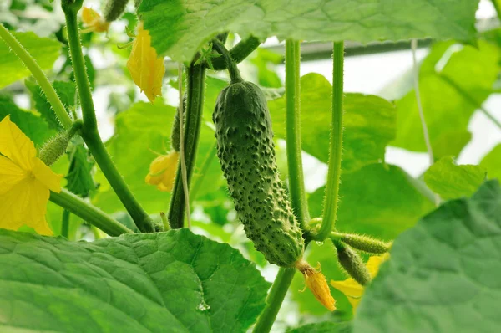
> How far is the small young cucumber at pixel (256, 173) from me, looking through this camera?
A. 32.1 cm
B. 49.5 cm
B. 49.5 cm
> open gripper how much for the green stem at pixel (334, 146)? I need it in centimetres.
0.5 cm
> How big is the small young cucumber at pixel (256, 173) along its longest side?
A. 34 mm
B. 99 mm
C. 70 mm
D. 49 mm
B. 99 mm
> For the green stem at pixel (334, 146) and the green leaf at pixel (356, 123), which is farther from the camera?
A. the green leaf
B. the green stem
A. the green leaf
